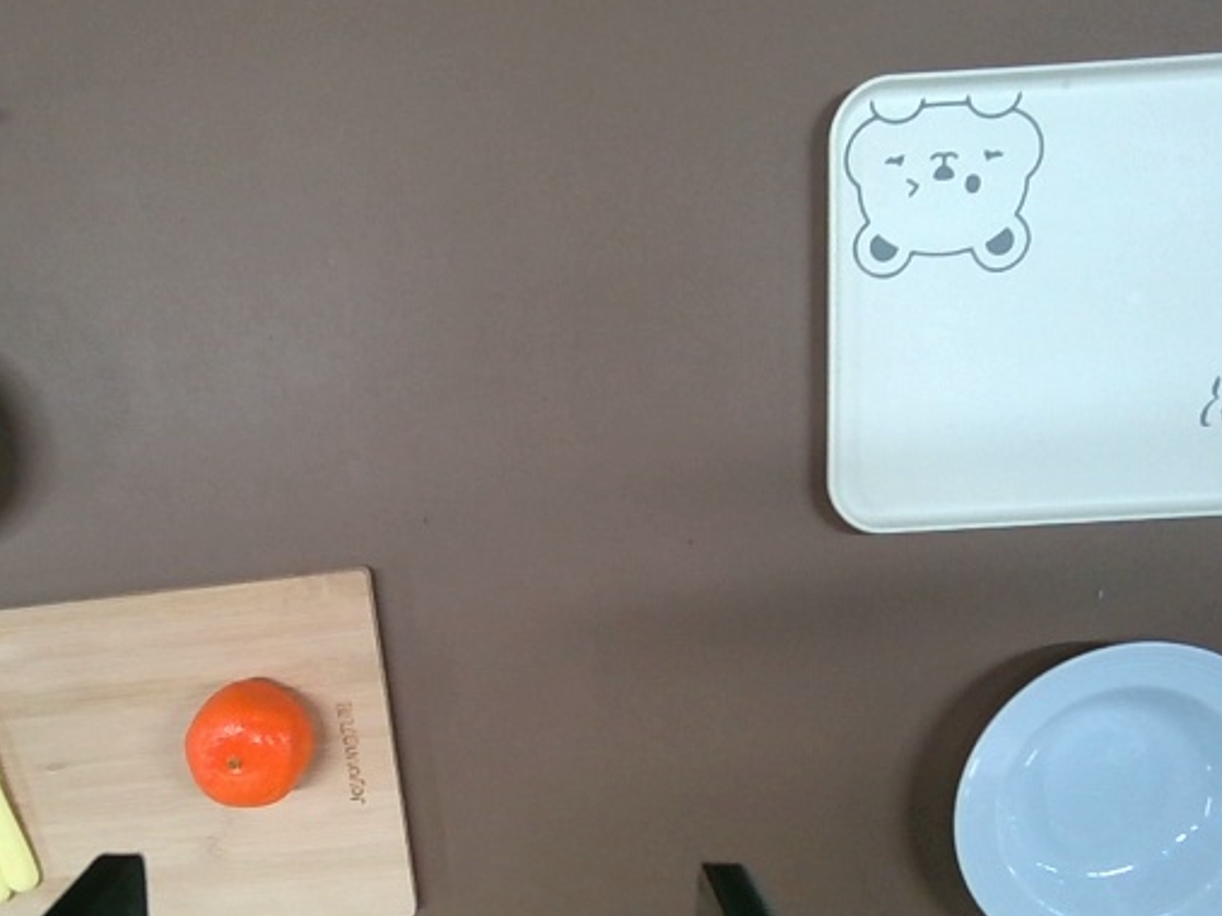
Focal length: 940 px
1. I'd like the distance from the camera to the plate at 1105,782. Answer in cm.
60.5
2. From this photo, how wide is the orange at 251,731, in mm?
73
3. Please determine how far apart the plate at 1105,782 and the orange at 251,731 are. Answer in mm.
547
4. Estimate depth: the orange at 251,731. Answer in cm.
54.8
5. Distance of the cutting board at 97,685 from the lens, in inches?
23.7
